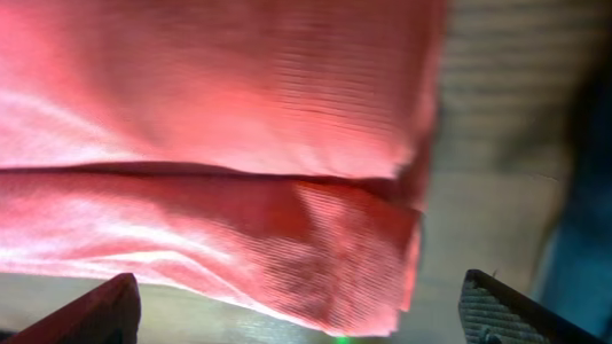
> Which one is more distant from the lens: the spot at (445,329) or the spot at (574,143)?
The spot at (445,329), I'd say.
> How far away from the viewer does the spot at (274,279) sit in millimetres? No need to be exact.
Looks like 97 mm.
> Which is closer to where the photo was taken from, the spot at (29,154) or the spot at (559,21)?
The nearer one is the spot at (559,21).
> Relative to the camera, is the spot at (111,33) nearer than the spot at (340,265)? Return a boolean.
True
